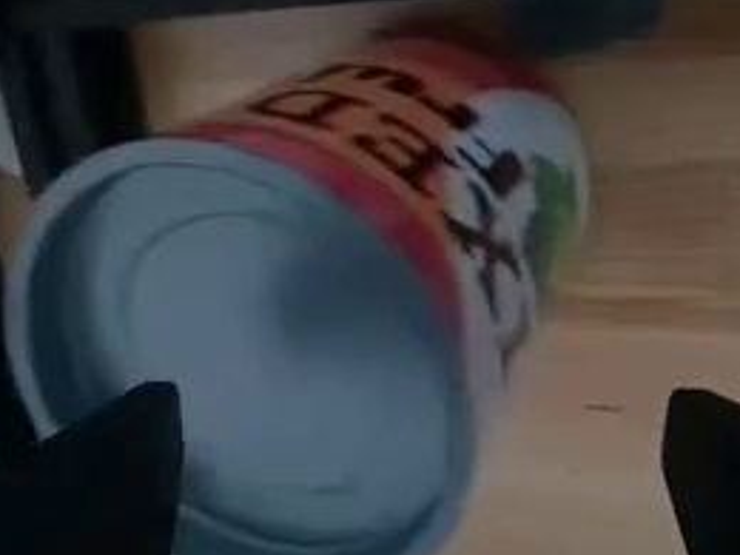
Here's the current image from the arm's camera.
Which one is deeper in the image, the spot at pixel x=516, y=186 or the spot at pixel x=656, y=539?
the spot at pixel x=656, y=539

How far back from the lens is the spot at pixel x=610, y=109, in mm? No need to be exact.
151mm

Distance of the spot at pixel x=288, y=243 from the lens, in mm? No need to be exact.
110mm

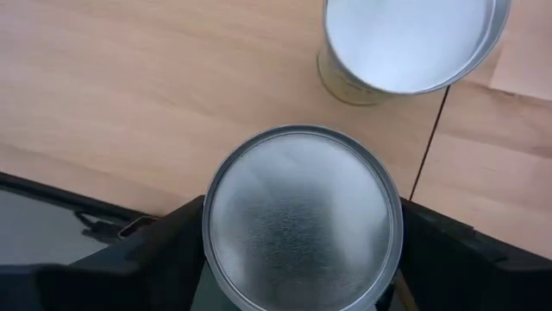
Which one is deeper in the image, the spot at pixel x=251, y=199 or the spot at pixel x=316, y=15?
the spot at pixel x=316, y=15

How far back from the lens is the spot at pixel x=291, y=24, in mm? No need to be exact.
219mm

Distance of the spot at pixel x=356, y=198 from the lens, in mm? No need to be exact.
99mm

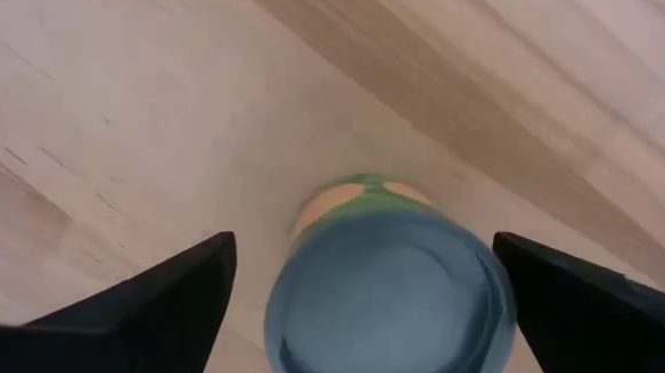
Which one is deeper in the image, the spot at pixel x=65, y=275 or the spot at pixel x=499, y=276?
the spot at pixel x=65, y=275

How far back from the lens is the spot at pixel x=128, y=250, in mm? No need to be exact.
161mm

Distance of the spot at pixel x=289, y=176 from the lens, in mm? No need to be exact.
152mm

